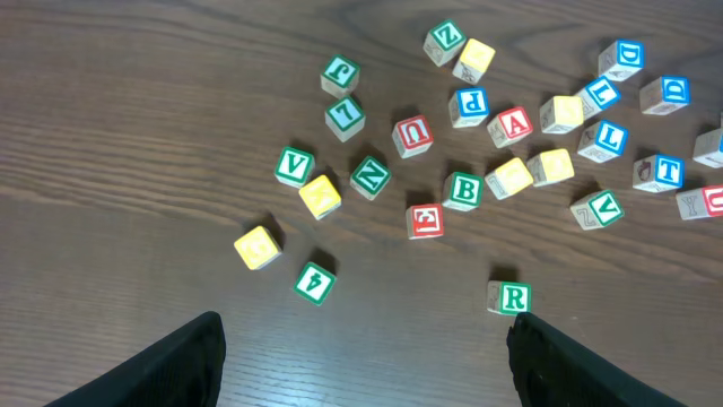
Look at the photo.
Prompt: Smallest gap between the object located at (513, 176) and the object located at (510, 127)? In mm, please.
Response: ~18 mm

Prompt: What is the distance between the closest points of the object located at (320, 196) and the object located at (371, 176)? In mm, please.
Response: ~17 mm

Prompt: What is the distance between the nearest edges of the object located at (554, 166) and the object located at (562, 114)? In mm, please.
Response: ~26 mm

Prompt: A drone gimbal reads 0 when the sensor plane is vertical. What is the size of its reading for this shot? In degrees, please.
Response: ~80°

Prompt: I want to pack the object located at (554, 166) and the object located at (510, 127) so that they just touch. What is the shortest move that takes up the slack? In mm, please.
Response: ~22 mm

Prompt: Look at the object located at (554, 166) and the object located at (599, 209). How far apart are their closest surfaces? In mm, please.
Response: ~25 mm

